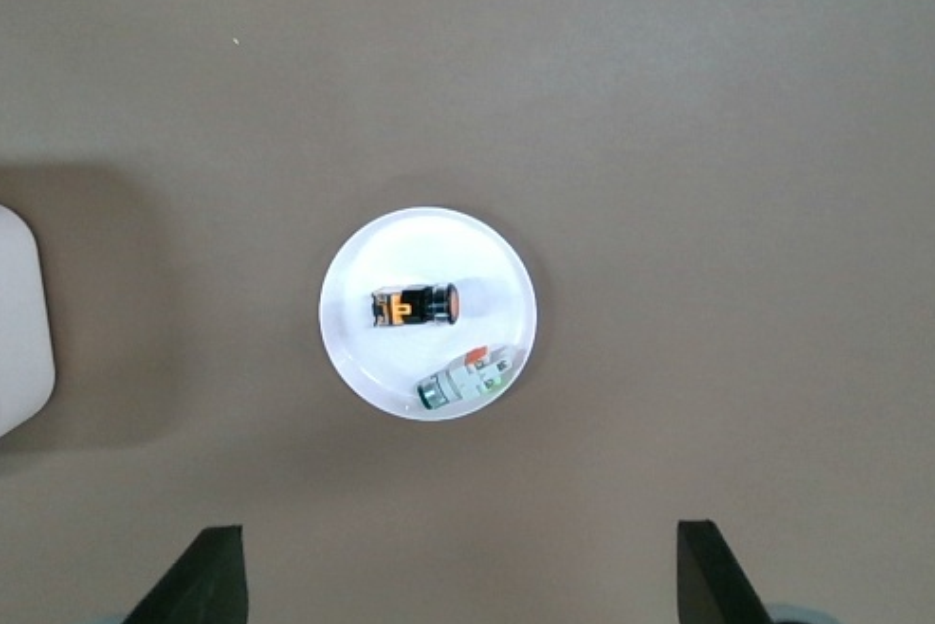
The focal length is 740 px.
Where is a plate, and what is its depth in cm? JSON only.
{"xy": [410, 247], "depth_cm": 62.7}
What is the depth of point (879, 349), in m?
0.640
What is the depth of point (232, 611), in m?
0.144
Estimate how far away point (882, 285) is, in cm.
63.2
